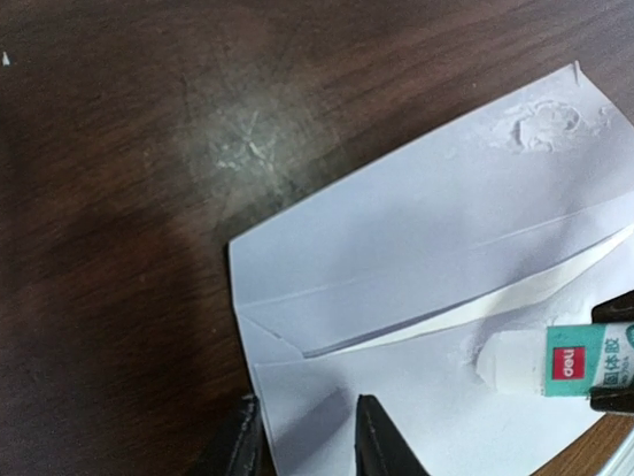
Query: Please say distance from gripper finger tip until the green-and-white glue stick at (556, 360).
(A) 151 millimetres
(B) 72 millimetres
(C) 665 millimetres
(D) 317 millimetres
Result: B
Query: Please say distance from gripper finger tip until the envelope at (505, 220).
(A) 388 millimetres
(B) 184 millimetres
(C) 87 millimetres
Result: C
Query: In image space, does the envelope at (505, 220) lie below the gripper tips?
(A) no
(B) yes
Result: A
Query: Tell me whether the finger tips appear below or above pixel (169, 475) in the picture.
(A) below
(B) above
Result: B
